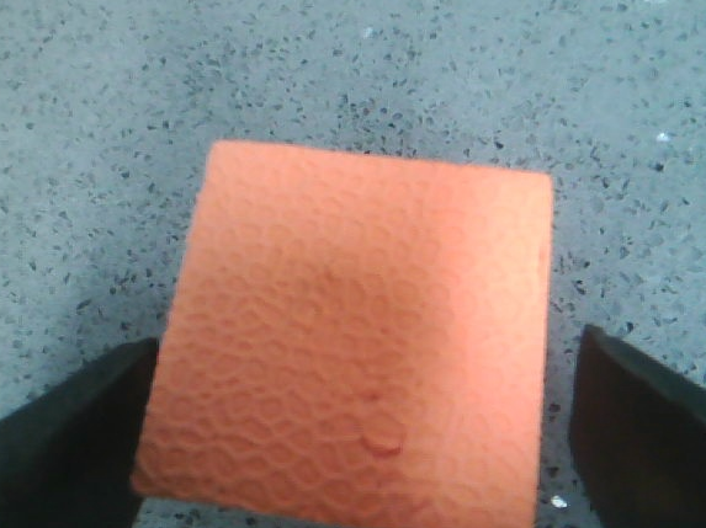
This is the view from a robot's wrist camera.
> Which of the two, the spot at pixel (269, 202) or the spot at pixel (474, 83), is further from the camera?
spot at pixel (474, 83)
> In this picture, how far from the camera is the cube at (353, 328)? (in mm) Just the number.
94
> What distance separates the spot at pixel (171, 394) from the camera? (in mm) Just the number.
95
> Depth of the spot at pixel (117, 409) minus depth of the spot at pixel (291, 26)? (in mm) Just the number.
-95
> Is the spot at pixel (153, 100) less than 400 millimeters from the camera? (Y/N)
Y.
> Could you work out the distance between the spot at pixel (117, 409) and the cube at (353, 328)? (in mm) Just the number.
36
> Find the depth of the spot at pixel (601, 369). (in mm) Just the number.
97
